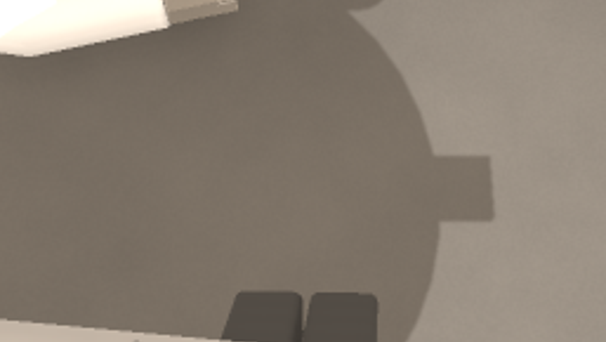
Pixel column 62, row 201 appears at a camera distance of 20 cm.
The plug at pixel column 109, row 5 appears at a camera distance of 20 cm.
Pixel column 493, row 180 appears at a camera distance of 20 cm.
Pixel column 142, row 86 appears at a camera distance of 21 cm.
